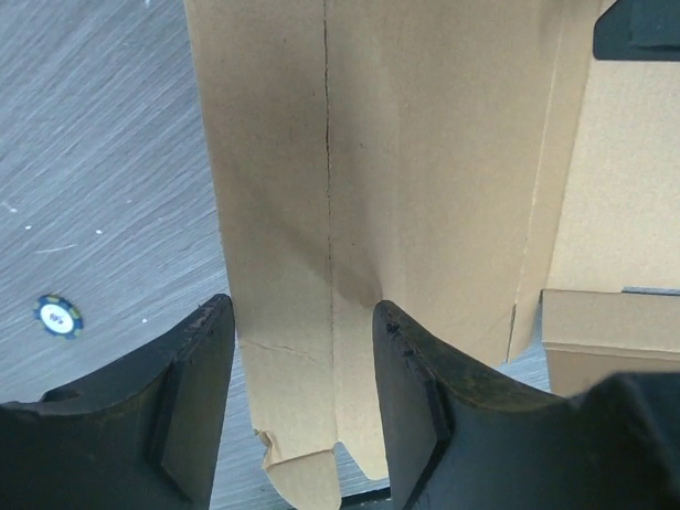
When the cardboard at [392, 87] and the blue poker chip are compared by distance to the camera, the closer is the cardboard.
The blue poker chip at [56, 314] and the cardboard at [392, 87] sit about 326 millimetres from each other.
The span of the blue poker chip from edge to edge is 40 millimetres.
